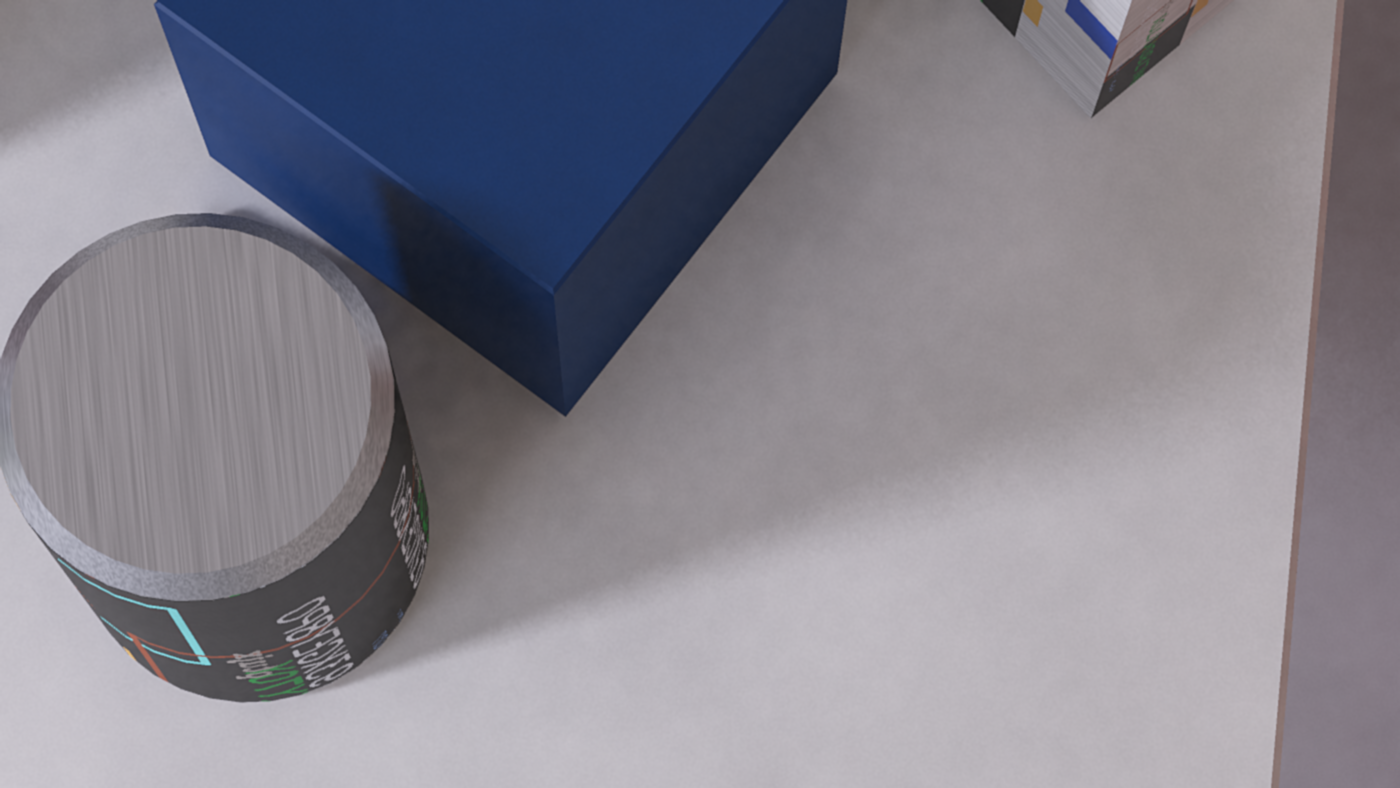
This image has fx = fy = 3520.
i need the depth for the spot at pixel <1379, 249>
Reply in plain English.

I'd say 145.5 cm.

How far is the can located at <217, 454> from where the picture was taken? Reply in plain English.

Somewhere near 64.2 cm.

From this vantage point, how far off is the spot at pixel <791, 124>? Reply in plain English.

Close to 77.1 cm.

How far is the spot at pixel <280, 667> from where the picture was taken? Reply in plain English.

70.7 cm from the camera.

